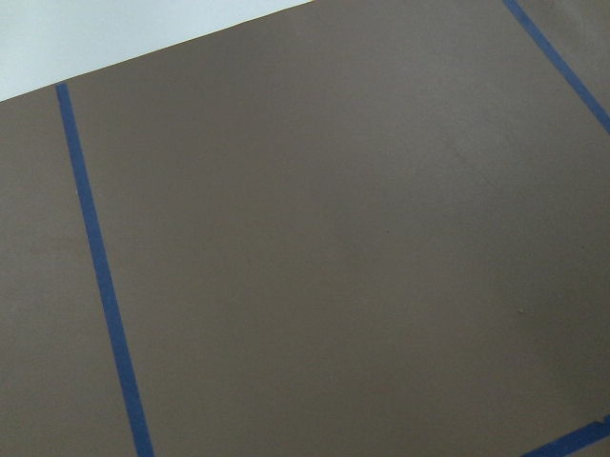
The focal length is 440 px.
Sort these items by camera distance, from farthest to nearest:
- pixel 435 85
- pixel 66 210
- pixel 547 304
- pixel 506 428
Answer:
pixel 435 85, pixel 66 210, pixel 547 304, pixel 506 428

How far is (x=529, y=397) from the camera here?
281mm

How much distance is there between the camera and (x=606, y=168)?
338mm

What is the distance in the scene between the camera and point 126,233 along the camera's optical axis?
334 millimetres

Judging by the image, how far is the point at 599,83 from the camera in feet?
1.205

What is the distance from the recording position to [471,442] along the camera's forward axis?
0.897 ft

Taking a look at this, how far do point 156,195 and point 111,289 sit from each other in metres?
0.078

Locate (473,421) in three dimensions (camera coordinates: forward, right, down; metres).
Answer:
(0.277, 0.106, 0.120)

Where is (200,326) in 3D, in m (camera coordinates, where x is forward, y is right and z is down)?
(0.307, -0.072, 0.066)

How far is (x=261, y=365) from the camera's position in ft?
0.968

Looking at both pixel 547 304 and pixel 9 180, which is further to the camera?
pixel 9 180

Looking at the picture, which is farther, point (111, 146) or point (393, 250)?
point (111, 146)

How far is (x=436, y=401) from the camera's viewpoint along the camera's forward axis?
0.283 meters

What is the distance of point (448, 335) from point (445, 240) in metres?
0.068

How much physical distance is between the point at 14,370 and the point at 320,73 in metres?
0.324

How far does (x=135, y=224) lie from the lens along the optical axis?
1.106 feet

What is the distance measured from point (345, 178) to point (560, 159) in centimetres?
16.8

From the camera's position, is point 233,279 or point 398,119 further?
point 398,119

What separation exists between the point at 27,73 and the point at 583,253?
1.651 ft

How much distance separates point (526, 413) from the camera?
0.278 metres

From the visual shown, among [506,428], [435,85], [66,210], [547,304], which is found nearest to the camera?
[506,428]

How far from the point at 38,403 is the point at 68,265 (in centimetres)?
9.6

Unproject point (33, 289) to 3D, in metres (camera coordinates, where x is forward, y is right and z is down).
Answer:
(0.321, -0.197, 0.043)
